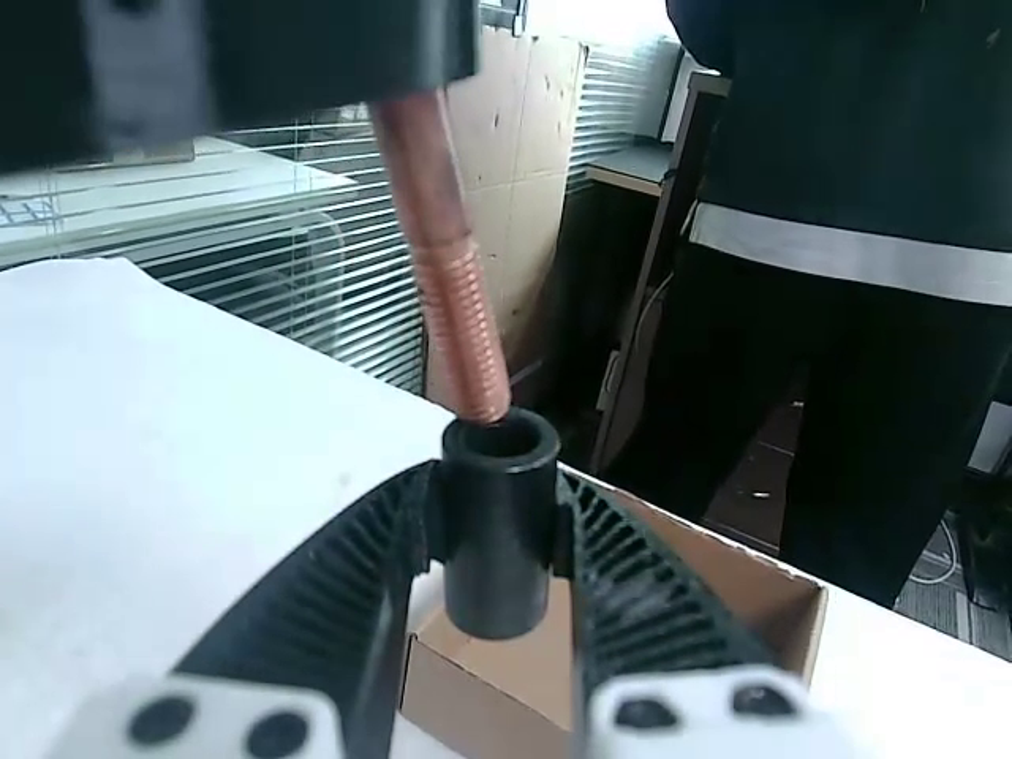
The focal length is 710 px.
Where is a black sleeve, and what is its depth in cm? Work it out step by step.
Position in the image: (502, 530)
Endpoints: (445, 524), (557, 524)
Apparent size = 557 − 445 = 112 px
Real size ≈ 2.0 cm
Distance from the camera = focal length × real size / apparent size = 710 × 2.0 / 112 = 12.7 cm
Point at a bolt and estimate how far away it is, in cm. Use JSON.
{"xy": [456, 285], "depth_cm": 10.0}
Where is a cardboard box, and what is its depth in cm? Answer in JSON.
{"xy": [756, 585], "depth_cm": 37.5}
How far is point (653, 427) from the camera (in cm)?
97.4
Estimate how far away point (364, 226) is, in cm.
101.9
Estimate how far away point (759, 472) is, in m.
1.175
